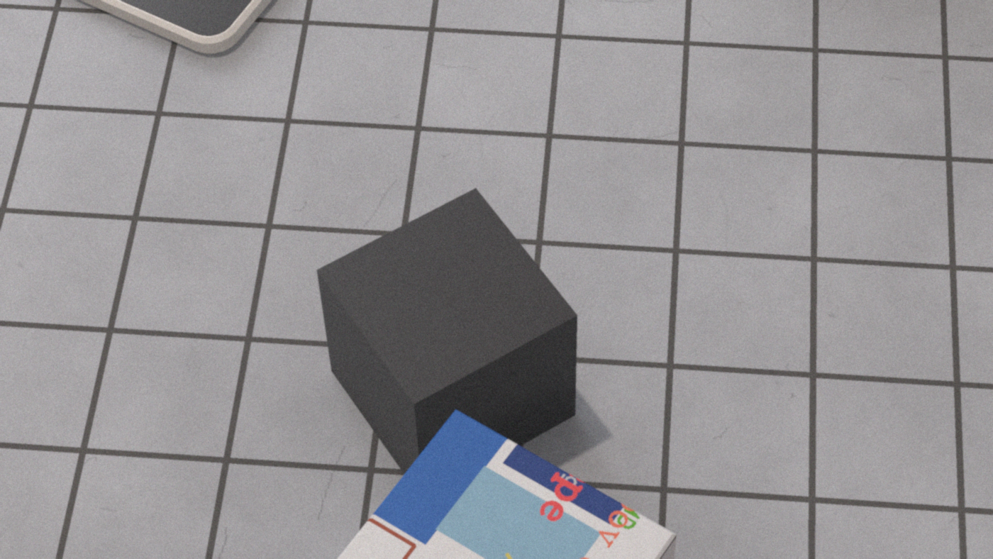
<question>How much is the distance from the cube at (450, 330) to the spot at pixel (423, 228)?</question>
<answer>3.6 cm</answer>
<question>Measured from the camera, is the cube at (450, 330) farther than the spot at pixel (640, 124)?</question>
<answer>no</answer>
<question>Tell me how far into the scene the spot at pixel (985, 81) sits, measured from the camera.</question>
<answer>73.4 cm</answer>
<question>What's the camera depth reading for the spot at pixel (454, 374)?</question>
<answer>60.9 cm</answer>
<question>Could you estimate how far the spot at pixel (332, 293) is from the camera?</question>
<answer>62.7 cm</answer>
<question>Need to know if the spot at pixel (740, 56) is further from the camera than the spot at pixel (423, 228).</question>
<answer>yes</answer>
<question>What's the as-the-crow-flies distance from the spot at pixel (640, 124) to the spot at pixel (650, 386)?</question>
<answer>10.1 cm</answer>
<question>Estimate the distance between the camera and the spot at pixel (650, 386).</question>
<answer>66.8 cm</answer>
